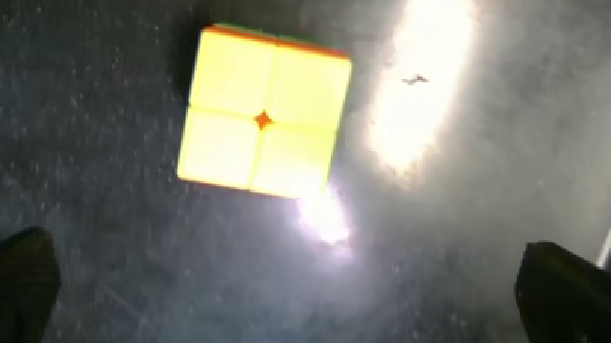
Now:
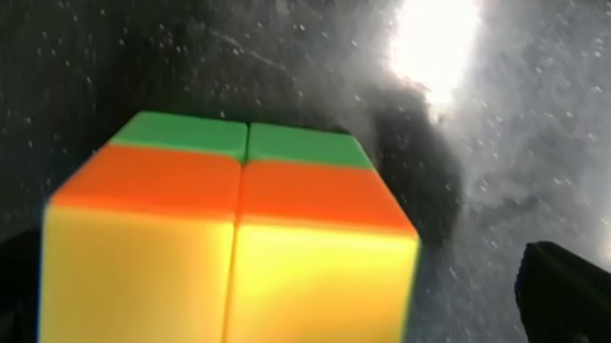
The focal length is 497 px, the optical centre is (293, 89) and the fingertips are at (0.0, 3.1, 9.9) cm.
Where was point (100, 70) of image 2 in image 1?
[197, 1]
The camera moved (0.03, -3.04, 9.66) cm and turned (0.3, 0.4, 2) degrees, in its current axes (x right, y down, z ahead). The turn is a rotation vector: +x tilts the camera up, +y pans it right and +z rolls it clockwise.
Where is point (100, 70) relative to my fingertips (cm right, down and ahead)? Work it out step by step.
Match in image 1: (197, 1)
Lens distortion: small
Corrected for the turn = (197, 1) rotated by (-0.3, -0.4, -2) degrees = (191, 7)
Parallax in x = 191 - 100 = 91 px
Pixels from centre = 191 - 293 = -102 px
Depth = (focal length * move right - pixels from centre * move ahead) / parallax = (497 * 0.03 - (-102) * 9.66) / 91 = (14.91 - (-985.32)) / 91 = 1000.23 / 91 = 11.0 cm
Right of the camera = (x - centre x) * depth / focal length = (100 - 293) * 11.0 / 497 = -4.3 cm
Down from the camera = (y - centre y) * depth / focal length = (70 - 89) * 11.0 / 497 = -0.4 cm
From the fingertips = (right, down, depth) - fingertips = (-4.3, -0.4, 11.0) - (0.0, 3.1, 9.9) = (-4.3, -3.5, 1.1) cm
If I closed now, would that point be between the fingertips? no
